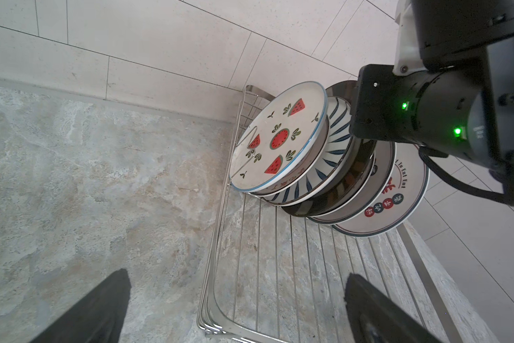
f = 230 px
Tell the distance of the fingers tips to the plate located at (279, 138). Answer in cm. Around 30.4 cm to the plate located at (279, 138).
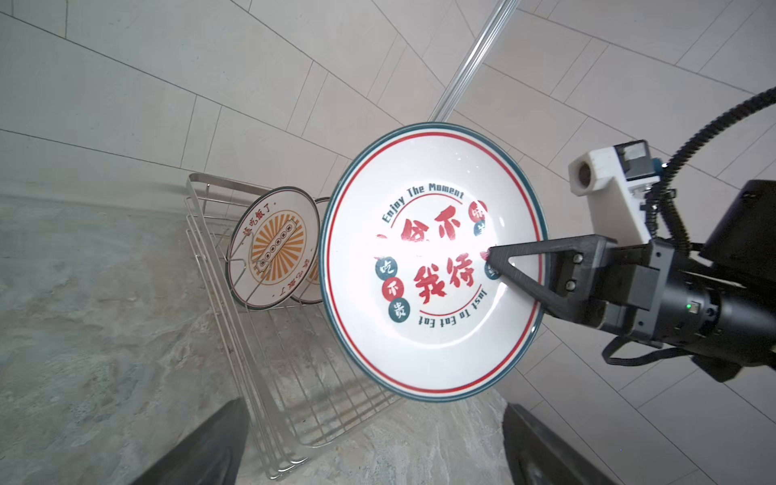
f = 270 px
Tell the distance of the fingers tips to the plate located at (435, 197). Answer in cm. Around 16.9 cm to the plate located at (435, 197).
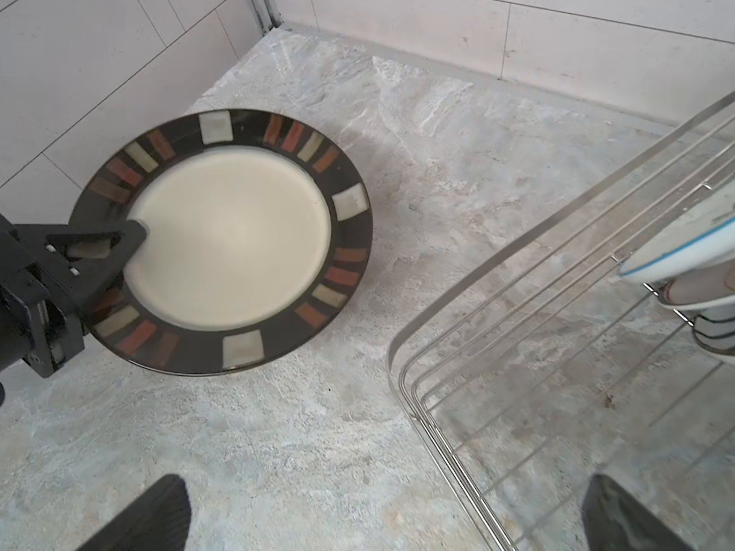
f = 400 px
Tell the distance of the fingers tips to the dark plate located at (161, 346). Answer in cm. Around 22.8 cm to the dark plate located at (161, 346).
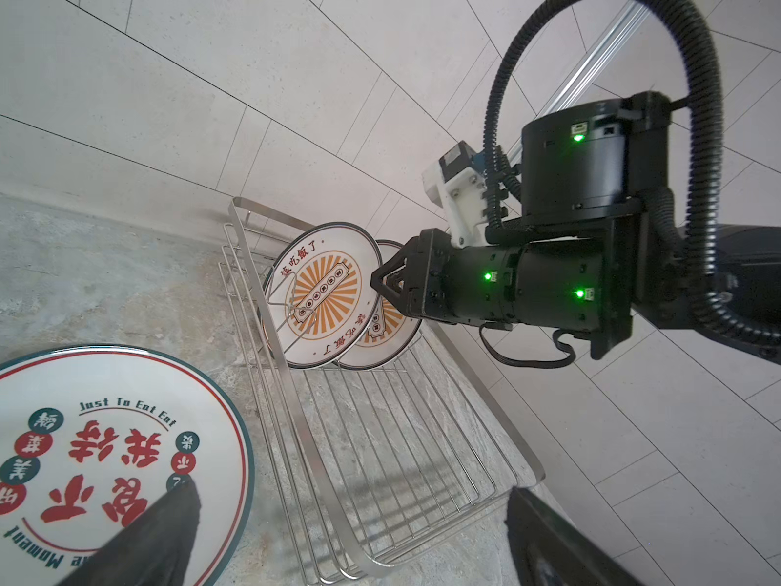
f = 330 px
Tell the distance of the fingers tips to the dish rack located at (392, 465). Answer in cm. Around 34.8 cm to the dish rack located at (392, 465).
